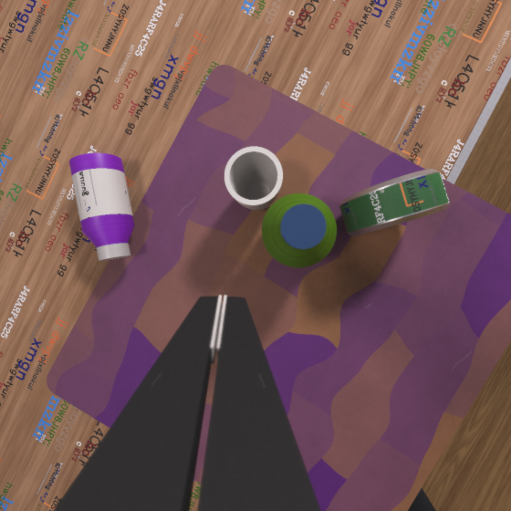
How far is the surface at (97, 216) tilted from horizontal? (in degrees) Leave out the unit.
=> 8
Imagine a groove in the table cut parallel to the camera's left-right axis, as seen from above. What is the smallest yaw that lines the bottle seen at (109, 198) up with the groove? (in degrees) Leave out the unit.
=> 79
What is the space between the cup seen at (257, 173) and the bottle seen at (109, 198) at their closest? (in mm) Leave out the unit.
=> 110
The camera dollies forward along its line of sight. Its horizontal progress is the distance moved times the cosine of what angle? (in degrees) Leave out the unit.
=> 86
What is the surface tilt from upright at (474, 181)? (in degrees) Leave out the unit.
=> 0
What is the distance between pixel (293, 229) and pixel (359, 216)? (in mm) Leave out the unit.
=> 81
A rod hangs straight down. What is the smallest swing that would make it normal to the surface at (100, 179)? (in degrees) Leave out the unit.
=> 30
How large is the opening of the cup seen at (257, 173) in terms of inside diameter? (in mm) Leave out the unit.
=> 40
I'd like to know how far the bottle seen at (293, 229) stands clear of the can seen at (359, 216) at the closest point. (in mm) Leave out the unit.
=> 17
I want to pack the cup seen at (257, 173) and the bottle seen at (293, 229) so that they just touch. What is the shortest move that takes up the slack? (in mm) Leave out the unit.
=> 5
